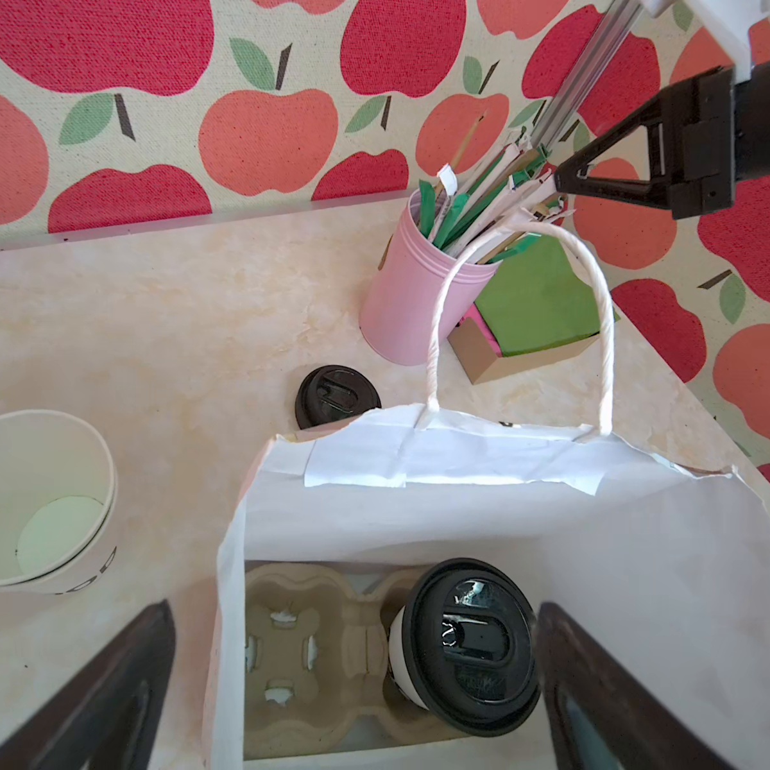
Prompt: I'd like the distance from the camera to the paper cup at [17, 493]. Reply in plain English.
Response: Close to 288 mm.

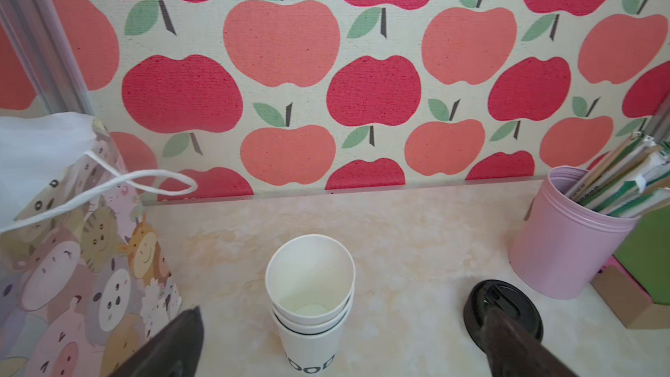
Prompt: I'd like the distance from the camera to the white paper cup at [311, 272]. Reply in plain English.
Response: Close to 322 mm.

